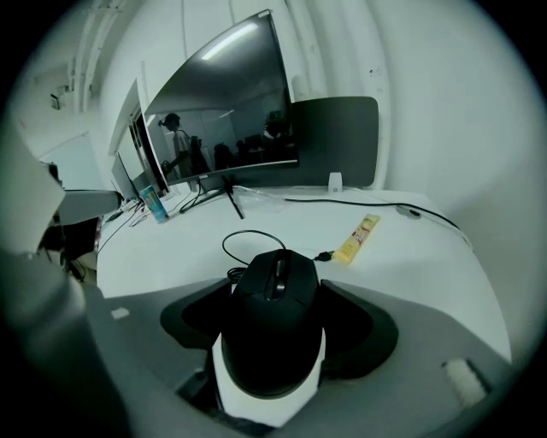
Find the distance between the surface at (191,137) and the camera. No need to be exact.
31 cm
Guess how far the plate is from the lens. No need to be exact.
No plate in view, so I can't say.
If I'm looking through this camera, how far away is the surface at (161,196)? No need to be exact.
69 cm
Give me the range from the camera to the black wired computer mouse. No need to be exact.
7 cm
